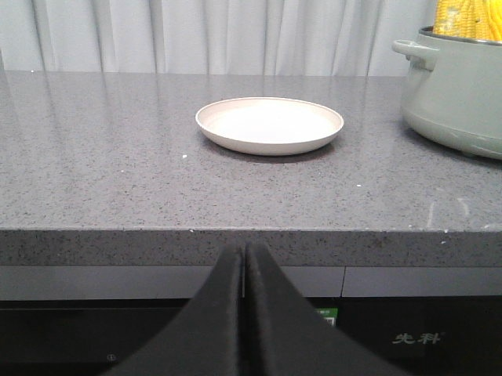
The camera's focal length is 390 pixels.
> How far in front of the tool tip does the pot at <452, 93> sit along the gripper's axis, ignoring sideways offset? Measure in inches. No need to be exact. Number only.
13
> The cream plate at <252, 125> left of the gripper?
no
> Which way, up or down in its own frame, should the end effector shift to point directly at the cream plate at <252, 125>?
down
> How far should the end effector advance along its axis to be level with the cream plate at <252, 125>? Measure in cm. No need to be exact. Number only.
44
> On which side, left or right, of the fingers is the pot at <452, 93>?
right
